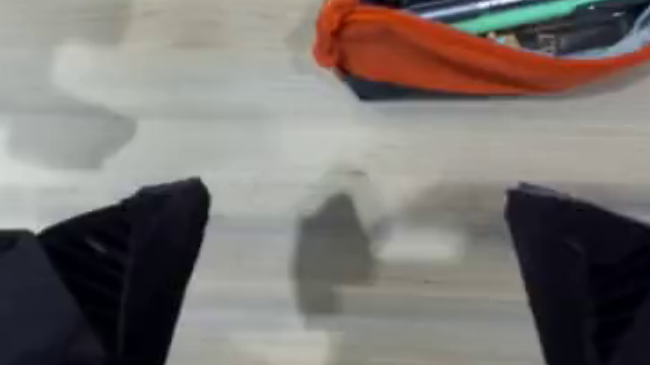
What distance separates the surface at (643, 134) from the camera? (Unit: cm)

37.7 cm

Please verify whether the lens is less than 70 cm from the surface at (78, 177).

yes

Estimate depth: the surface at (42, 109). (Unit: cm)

43.4 cm

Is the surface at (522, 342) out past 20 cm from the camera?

yes

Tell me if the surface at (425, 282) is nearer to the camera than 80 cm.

yes

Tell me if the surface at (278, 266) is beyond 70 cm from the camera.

no

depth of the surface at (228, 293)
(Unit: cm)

41.1 cm

